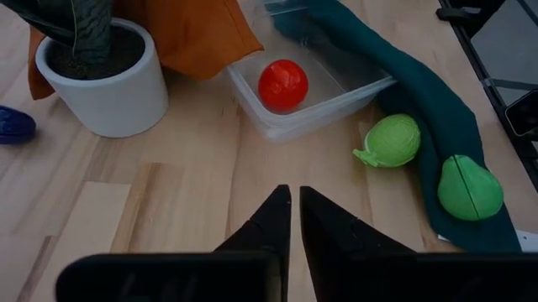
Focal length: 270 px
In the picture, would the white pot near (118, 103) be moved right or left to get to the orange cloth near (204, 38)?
Right

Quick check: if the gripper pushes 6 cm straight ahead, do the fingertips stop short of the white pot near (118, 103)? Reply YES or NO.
YES

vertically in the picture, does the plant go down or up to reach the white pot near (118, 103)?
Down

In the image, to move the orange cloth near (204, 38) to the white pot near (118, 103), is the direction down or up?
Down

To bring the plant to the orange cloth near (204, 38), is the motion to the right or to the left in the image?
Right

